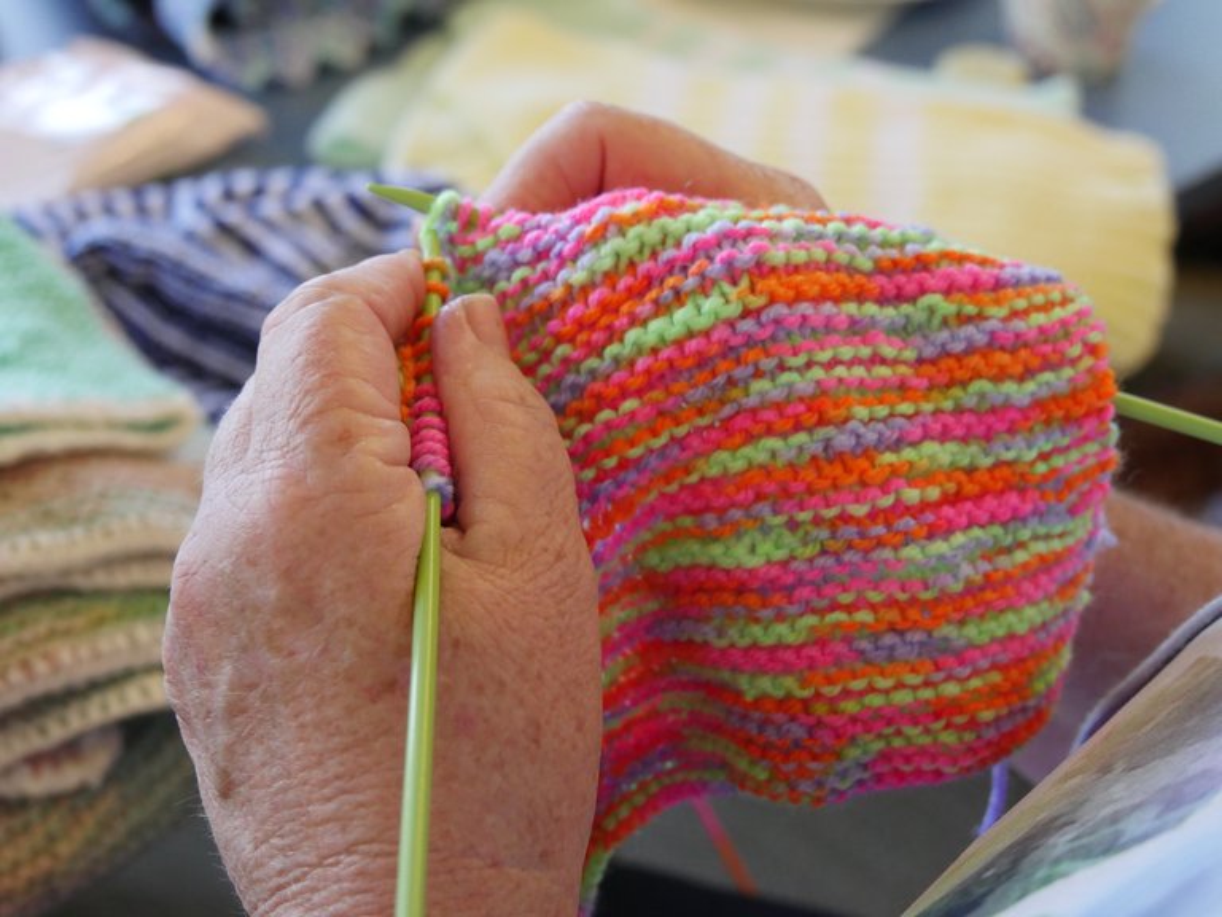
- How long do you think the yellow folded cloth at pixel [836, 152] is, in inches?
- Approx. 11 inches
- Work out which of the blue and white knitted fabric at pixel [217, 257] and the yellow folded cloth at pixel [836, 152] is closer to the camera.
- The blue and white knitted fabric
